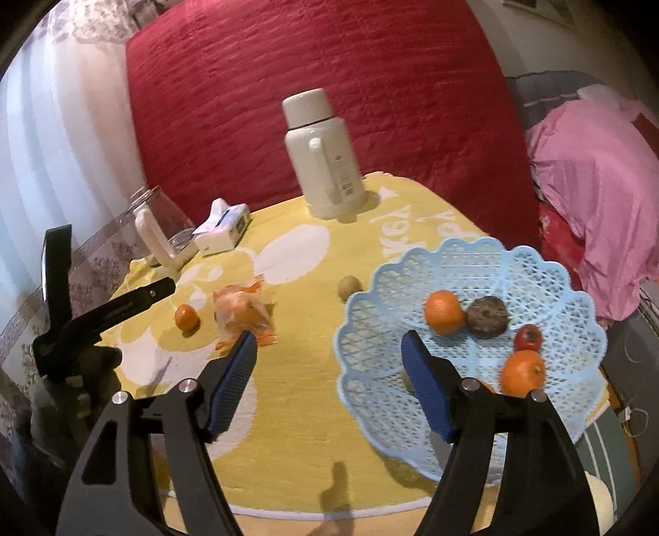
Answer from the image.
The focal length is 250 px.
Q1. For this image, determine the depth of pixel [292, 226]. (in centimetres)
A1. 49.4

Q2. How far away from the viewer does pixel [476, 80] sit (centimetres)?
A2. 70.2

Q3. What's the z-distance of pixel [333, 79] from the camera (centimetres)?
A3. 78.1

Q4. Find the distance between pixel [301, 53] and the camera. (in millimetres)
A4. 737

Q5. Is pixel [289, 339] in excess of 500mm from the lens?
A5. No.

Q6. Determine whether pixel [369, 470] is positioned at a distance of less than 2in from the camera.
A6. No.

